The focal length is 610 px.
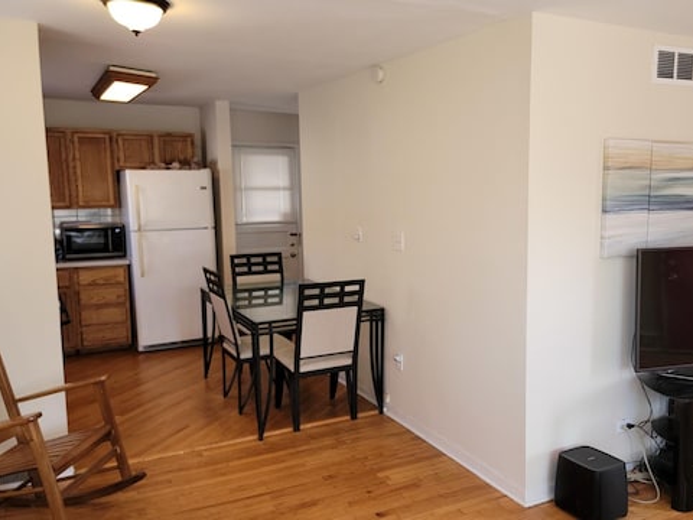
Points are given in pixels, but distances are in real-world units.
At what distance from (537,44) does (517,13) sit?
0.54 feet

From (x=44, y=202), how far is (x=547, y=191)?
2.49 meters

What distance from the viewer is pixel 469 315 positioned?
3248 millimetres

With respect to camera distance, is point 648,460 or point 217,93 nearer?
point 648,460

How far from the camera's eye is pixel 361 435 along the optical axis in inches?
151

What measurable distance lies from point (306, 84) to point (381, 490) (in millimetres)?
3111

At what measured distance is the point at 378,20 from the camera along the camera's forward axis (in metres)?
2.92

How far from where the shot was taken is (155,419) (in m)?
4.18

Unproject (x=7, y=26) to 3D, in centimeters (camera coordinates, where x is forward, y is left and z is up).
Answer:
(302, 161, 111)

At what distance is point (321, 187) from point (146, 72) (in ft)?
4.98

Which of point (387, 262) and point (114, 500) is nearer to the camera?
point (114, 500)

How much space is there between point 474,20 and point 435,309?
160cm

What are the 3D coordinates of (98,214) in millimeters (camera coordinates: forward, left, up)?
(6230, 2445, 451)

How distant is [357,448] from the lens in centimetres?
364

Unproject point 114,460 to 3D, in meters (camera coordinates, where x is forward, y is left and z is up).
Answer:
(3.52, 1.30, -1.12)

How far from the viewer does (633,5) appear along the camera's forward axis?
2.51 m

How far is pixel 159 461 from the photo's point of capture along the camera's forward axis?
3.55 metres

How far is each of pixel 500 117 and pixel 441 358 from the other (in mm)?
1433

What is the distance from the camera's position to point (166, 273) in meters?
5.93

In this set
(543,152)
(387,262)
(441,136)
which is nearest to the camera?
(543,152)

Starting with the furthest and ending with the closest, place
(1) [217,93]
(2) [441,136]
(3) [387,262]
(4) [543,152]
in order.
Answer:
(1) [217,93], (3) [387,262], (2) [441,136], (4) [543,152]

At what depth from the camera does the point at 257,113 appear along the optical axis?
22.1 feet

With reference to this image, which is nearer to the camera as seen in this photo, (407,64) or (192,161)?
(407,64)
